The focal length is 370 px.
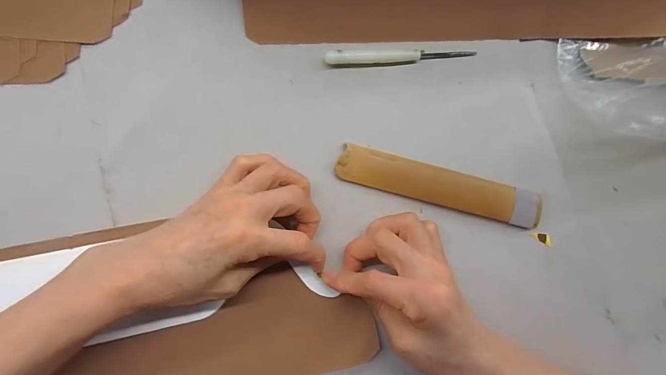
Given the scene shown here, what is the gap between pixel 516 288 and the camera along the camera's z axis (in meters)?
0.318

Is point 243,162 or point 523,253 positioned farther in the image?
point 523,253

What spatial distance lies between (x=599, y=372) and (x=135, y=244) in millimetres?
368

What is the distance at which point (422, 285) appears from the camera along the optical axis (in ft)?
0.805

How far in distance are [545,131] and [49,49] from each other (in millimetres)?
407

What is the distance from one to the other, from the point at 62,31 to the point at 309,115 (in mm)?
198

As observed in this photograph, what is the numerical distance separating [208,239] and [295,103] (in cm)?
13.8

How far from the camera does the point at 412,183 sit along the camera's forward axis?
0.307 metres

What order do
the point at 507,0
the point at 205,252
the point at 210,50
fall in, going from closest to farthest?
the point at 205,252
the point at 210,50
the point at 507,0

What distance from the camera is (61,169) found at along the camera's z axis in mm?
274

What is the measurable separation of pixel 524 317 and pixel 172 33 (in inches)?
14.50

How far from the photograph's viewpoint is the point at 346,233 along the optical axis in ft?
0.987

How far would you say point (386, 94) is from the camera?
0.319 meters

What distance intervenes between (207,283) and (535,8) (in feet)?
1.153

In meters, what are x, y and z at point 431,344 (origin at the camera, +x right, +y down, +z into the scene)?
(0.064, 0.102, 0.248)

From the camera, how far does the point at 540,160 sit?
32.2 cm

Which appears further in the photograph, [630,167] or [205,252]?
[630,167]

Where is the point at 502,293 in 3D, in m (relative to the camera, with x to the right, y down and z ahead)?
(0.141, 0.088, 0.316)

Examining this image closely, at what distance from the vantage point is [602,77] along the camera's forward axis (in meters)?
0.324

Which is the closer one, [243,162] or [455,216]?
[243,162]

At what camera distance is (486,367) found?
0.814 ft

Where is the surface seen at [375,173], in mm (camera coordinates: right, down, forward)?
(34, -12, 301)

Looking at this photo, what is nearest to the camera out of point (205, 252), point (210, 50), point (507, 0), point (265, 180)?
point (205, 252)
